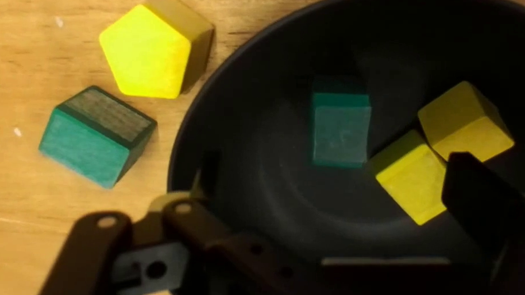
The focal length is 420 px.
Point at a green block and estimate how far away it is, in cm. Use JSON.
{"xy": [98, 131], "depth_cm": 19.4}
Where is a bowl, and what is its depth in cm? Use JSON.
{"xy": [420, 37], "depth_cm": 17.4}
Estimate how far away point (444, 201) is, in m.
0.163
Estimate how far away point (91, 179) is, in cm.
20.4
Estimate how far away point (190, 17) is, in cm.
19.2
